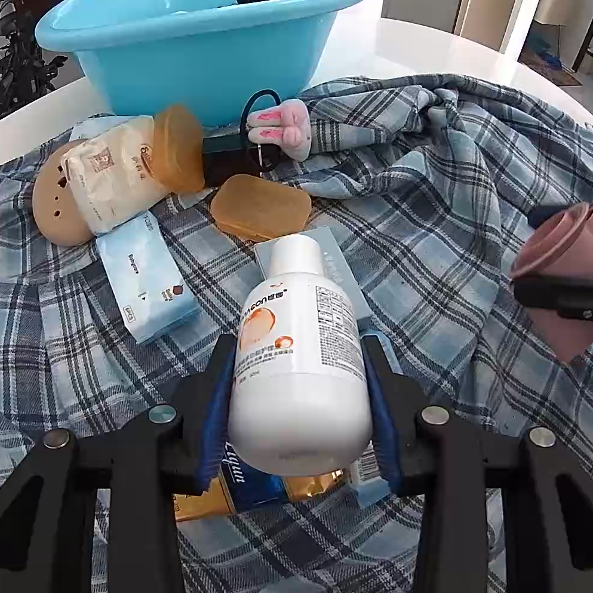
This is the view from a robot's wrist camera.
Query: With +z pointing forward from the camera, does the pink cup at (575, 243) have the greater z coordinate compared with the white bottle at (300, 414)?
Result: yes
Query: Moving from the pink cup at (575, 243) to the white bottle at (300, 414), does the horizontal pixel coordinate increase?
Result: no
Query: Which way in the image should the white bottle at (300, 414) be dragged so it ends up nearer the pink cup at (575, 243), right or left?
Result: right
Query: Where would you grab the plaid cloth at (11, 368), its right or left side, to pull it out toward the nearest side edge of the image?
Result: left
